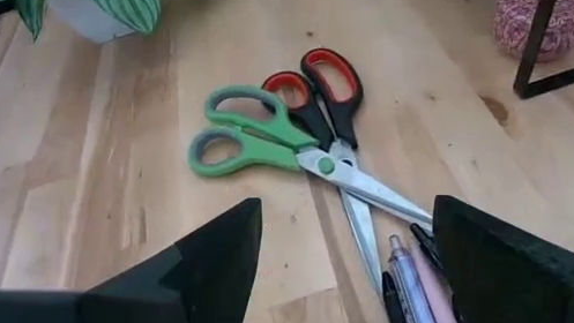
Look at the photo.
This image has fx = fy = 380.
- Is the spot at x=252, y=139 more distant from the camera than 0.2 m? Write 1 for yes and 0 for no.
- 1
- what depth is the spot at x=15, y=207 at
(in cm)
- Around 31.1 cm.
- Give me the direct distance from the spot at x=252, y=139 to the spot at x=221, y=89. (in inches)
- Around 2.3 in.
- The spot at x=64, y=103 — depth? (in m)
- Around 0.375 m.
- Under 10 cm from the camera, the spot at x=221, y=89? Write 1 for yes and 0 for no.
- 0
